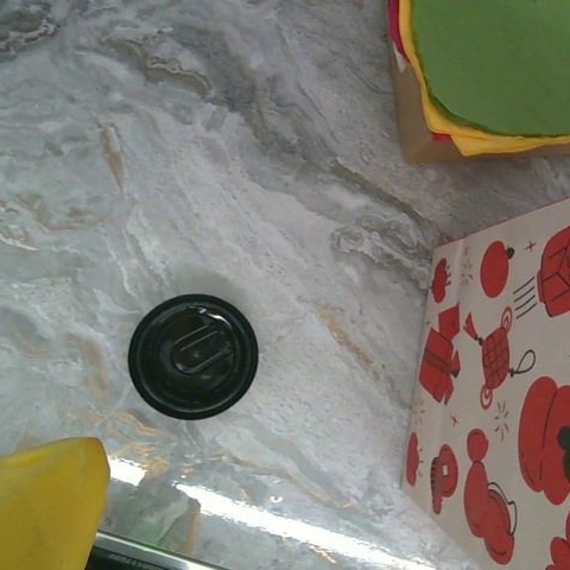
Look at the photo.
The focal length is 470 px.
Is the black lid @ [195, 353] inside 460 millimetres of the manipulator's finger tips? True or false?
true
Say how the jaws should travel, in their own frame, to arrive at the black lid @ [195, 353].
left 106 millimetres, down 125 millimetres, forward 223 millimetres
